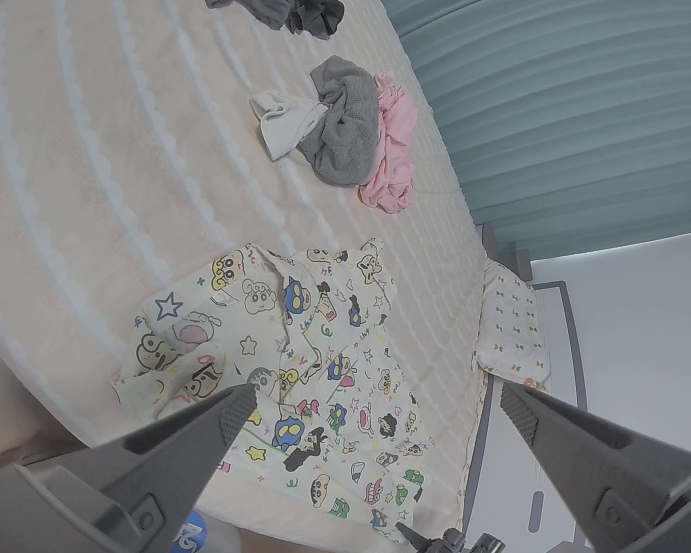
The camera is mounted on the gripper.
checking depth order, the spot at pixel (x=270, y=492) or the spot at pixel (x=308, y=25) nearer the camera? The spot at pixel (x=270, y=492)
How far is it from the spot at pixel (x=420, y=397) over to the spot at pixel (x=209, y=238)? Approximately 555 mm
what depth is the spot at pixel (x=345, y=433) at Approximately 379 mm
I want the one farther from the camera, the spot at pixel (x=209, y=238) or the spot at pixel (x=513, y=261). The spot at pixel (x=513, y=261)
Of the spot at pixel (x=420, y=397) and the spot at pixel (x=269, y=139), which has the smaller depth? The spot at pixel (x=269, y=139)
